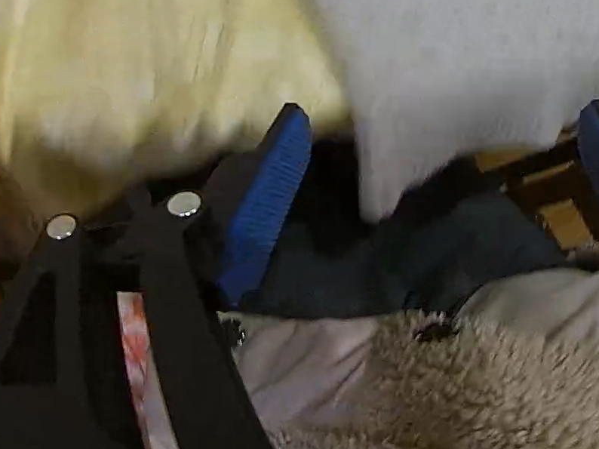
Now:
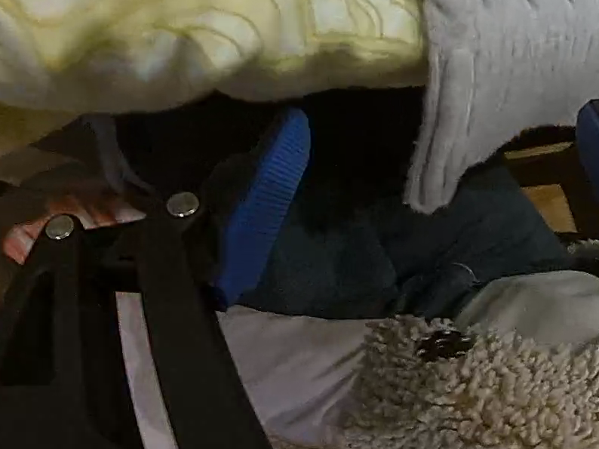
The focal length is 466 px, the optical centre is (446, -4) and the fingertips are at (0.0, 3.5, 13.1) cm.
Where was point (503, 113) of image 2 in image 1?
[419, 143]
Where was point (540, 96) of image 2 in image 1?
[453, 130]
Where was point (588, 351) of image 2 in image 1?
[559, 338]
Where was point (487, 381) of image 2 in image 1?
[470, 356]
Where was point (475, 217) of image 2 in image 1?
[468, 233]
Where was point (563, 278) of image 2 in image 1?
[547, 275]
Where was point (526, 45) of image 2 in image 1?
[433, 96]
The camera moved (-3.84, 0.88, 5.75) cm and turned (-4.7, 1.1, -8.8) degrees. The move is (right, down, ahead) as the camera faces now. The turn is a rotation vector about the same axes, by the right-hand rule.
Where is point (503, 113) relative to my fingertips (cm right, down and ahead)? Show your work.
In image 1: (419, 143)
Lens distortion: small
Corrected for the turn = (419, 143) rotated by (4.7, -1.1, 8.8) degrees = (392, 96)
Parallax in x = 392 − 503 = -111 px
Pixels from centre = 392 − 446 = -54 px
Depth = (focal length × move right − pixels from centre × move ahead) ÷ parallax = (466 × (-3.84) − (-54) × 5.75) ÷ (-111) = (-1789.44 − (-310.5)) ÷ (-111) = -1478.94 ÷ (-111) = 13.3 cm
Right of the camera = (x − centre x) × depth ÷ focal length = (503 − 446) × 13.3 ÷ 466 = 1.6 cm
Down from the camera = (y − centre y) × depth ÷ focal length = (113 − (-4)) × 13.3 ÷ 466 = 3.3 cm
Offset = (right, down, depth) − fingertips = (1.6, 3.3, 13.3) − (0.0, 3.5, 13.1) = (1.6, -0.2, 0.2) cm
Between the fingers? yes
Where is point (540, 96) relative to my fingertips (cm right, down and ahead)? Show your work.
In image 1: (453, 130)
Lens distortion: small
Corrected for the turn = (453, 130) rotated by (4.7, -1.1, 8.8) degrees = (427, 88)
Parallax in x = 427 − 540 = -113 px
Pixels from centre = 427 − 446 = -19 px
Depth = (focal length × move right − pixels from centre × move ahead) ÷ parallax = (466 × (-3.84) − (-19) × 5.75) ÷ (-113) = (-1789.44 − (-109.25)) ÷ (-113) = -1680.19 ÷ (-113) = 14.9 cm
Right of the camera = (x − centre x) × depth ÷ focal length = (540 − 446) × 14.9 ÷ 466 = 3.0 cm
Down from the camera = (y − centre y) × depth ÷ focal length = (96 − (-4)) × 14.9 ÷ 466 = 3.2 cm
Offset = (right, down, depth) − fingertips = (3.0, 3.2, 14.9) − (0.0, 3.5, 13.1) = (3.0, -0.3, 1.8) cm
Between the fingers? no
